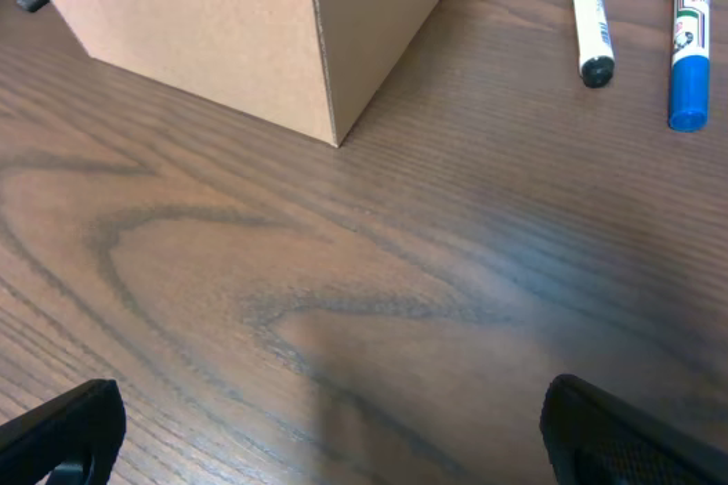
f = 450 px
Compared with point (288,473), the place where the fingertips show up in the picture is higher.
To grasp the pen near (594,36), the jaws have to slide right.
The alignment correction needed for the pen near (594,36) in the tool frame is 5.5 inches to the right and 2.9 inches up.
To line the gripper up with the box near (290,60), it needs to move 0.7 inches to the left.
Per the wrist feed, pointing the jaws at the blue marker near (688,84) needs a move up.
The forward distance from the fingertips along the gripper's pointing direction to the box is 5.6 inches.
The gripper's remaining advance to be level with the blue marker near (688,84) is 6.3 inches.
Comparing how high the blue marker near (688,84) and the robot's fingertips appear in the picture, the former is higher.
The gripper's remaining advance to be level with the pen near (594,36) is 7.5 inches.
